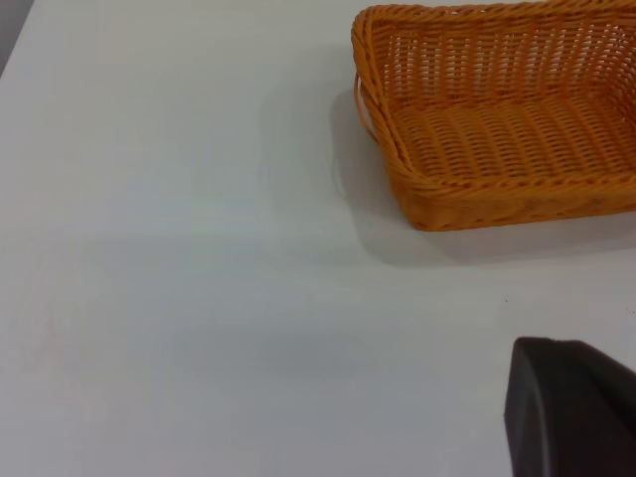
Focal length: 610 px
(1) Could you work out the distance between the brown basket at <497, 119> and point <273, 386>? Reply in plain English.
Solution: The direct distance between the brown basket at <497, 119> and point <273, 386> works out to 30.8 centimetres.
